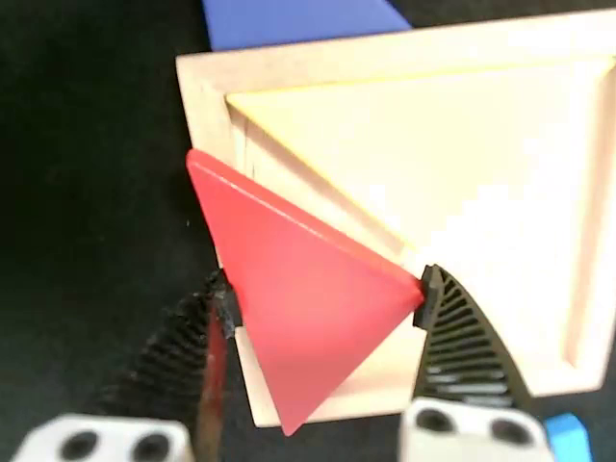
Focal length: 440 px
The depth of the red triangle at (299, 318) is 12.3 cm.
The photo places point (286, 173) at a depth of 12.2 cm.
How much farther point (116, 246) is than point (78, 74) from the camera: 2.0 cm.
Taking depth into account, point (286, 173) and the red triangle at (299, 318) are 4.1 cm apart.
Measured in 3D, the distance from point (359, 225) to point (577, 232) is 7.2 cm.
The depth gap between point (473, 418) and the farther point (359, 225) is 5.4 cm.
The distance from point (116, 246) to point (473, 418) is 10.5 cm.
